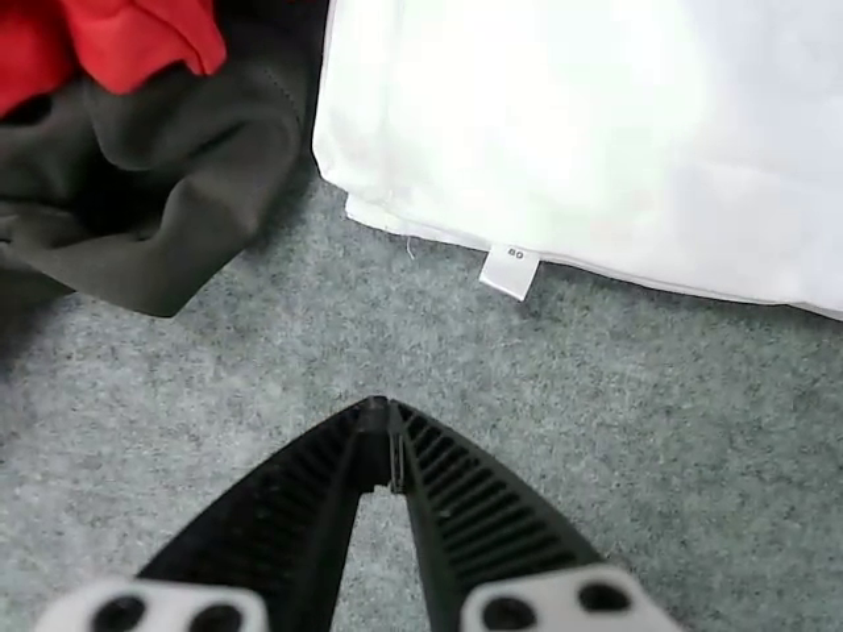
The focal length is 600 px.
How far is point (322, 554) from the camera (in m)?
0.090
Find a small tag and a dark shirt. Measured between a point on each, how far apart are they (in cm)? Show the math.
Small tag: pixel (510, 271), depth ≈ 18.6 cm
Dark shirt: pixel (146, 183), depth ≈ 17.5 cm
Gap across the image ≈ 11.1 cm
Depth gap = 18.6 − 17.5 = 1.1 cm
Distance = √(gap across the image² + depth gap²) = √(11.1² + 1.1²) = 11.2 cm
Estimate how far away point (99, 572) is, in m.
0.217
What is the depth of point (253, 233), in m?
0.174
